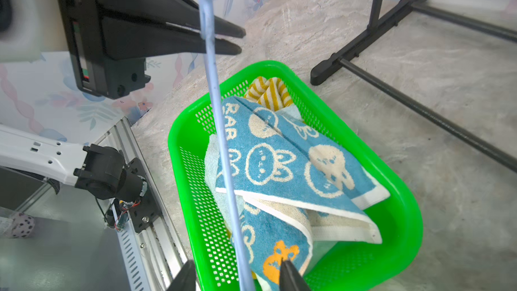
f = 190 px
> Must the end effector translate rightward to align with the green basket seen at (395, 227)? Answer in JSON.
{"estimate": true}
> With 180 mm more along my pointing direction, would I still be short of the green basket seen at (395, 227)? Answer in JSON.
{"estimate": false}
